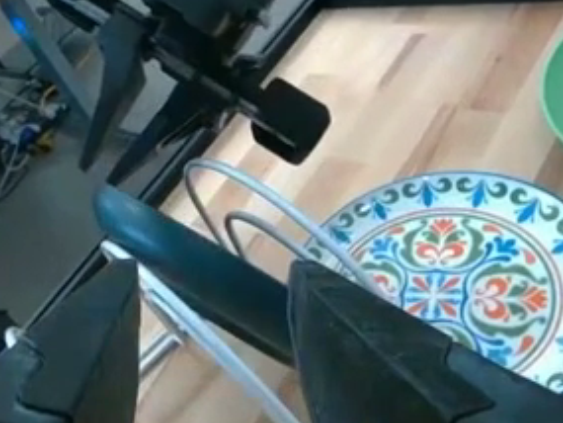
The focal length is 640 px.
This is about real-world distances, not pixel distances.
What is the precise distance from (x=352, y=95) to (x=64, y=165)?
6.530 ft

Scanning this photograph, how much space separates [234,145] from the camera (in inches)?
26.04

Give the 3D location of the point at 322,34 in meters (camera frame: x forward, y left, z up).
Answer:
(0.738, -0.044, 0.201)

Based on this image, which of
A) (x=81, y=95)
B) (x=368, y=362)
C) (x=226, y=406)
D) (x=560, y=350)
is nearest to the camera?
(x=368, y=362)

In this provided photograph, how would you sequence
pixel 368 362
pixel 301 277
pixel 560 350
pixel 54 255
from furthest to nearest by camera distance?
pixel 54 255
pixel 560 350
pixel 301 277
pixel 368 362

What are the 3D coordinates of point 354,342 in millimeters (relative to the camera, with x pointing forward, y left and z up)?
(82, -8, -16)

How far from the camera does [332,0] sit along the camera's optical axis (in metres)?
0.768

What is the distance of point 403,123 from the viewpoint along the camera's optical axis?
23.32 inches

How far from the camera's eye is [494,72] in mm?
596

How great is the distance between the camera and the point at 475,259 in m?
0.464

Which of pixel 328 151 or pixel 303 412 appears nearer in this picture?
pixel 303 412

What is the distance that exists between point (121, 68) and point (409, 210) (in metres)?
0.263

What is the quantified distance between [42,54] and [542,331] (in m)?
2.168

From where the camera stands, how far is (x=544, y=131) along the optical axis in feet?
1.743

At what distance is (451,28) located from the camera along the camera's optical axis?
0.661 metres

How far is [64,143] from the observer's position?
252.9cm

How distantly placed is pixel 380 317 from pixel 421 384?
17 millimetres

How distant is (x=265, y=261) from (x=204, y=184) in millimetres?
134

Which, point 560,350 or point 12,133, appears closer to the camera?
point 560,350

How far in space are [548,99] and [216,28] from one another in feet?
0.920

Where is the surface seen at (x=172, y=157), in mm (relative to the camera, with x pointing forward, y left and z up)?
(659, 114, 57)

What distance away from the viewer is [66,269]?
198.5cm

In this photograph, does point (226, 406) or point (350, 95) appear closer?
point (226, 406)
